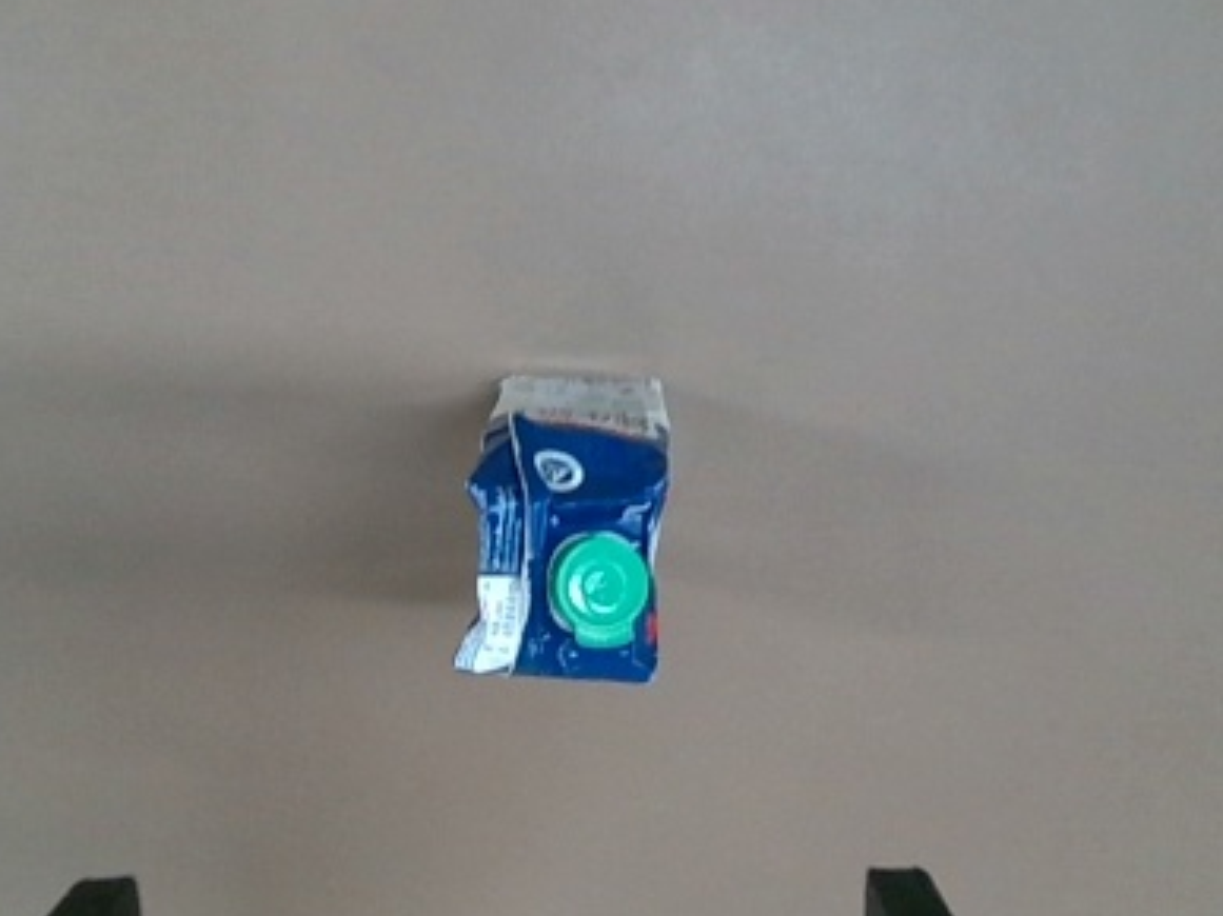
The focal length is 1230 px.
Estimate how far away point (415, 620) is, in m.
0.602
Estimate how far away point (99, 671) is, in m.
0.608
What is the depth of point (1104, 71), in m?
0.551
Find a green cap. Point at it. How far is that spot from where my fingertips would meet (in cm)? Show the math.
Where the fingertips would meet: pixel (505, 892), depth ≈ 16.4 cm
Green cap: pixel (595, 570), depth ≈ 38.9 cm
Ahead = object depth - fingertip depth = 38.9 - 16.4 = 22.5 cm
Right of the fingertips ≈ 1.4 cm
Down from the fingertips ≈ -2.1 cm
Total distance = √(ahead² + right² + down²) = √(22.5² + 1.4² + (-2.1)²) = 22.6 cm
